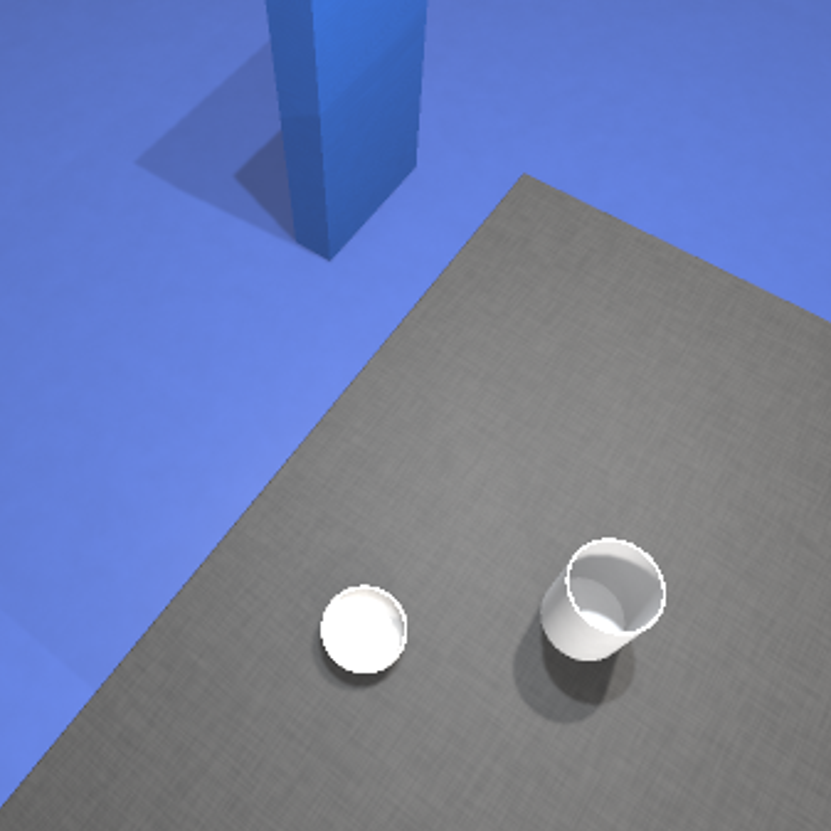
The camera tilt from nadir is 27°.
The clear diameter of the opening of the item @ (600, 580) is 0.084m.
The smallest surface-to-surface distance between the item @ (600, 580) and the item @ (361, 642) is 0.143m.
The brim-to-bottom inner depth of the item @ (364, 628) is 0.022m.
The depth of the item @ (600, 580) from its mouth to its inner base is 0.124m.
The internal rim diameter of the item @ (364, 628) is 0.082m.
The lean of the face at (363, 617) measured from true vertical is 88°.
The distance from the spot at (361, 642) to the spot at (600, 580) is 0.262m.
